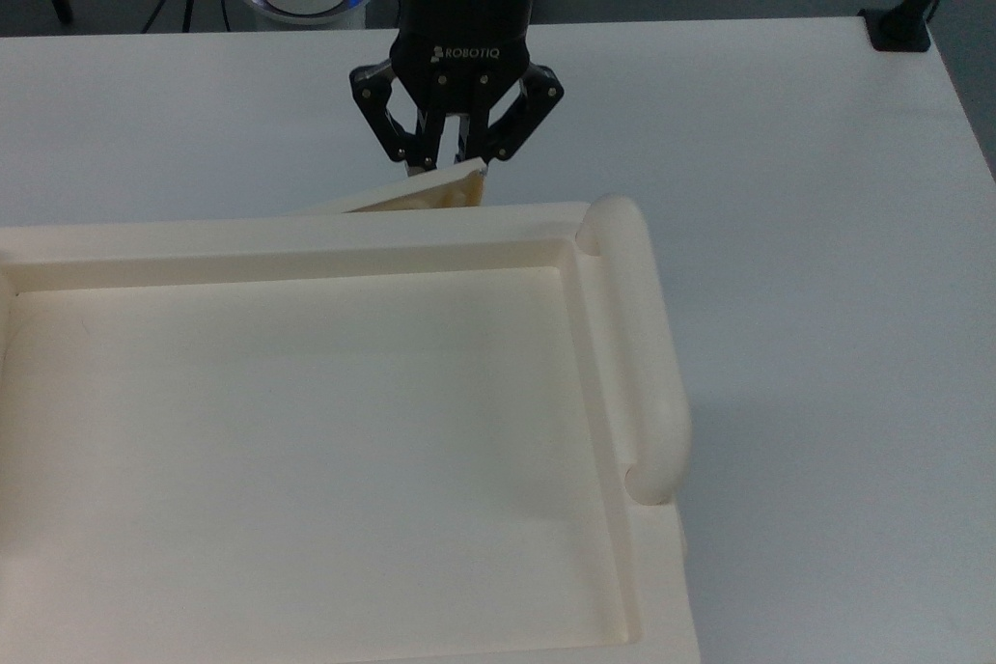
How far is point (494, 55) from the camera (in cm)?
51.2
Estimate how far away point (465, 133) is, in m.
0.566
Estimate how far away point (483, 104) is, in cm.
52.6
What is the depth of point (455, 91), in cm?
52.5
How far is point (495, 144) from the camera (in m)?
0.557
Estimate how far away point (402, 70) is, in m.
0.513
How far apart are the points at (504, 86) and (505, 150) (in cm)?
4.3
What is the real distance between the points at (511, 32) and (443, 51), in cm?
4.4
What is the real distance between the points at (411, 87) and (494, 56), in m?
0.052
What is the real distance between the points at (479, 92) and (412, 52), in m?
0.047
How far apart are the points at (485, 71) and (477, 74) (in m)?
0.006
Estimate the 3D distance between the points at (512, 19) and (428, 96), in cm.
6.8
